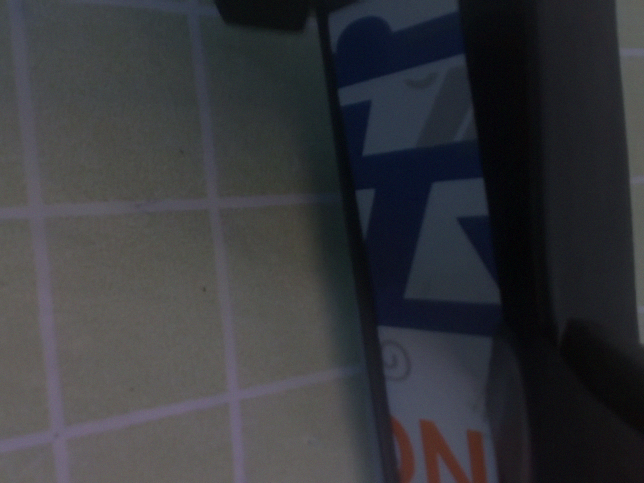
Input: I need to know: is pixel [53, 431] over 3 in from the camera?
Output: Yes.
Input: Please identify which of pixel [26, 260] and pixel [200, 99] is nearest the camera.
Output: Pixel [26, 260].
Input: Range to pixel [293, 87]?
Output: 6.6 in.
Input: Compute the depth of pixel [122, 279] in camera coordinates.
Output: 5.7 in.
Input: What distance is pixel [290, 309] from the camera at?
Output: 6.5 in.
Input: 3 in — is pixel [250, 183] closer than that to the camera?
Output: No.
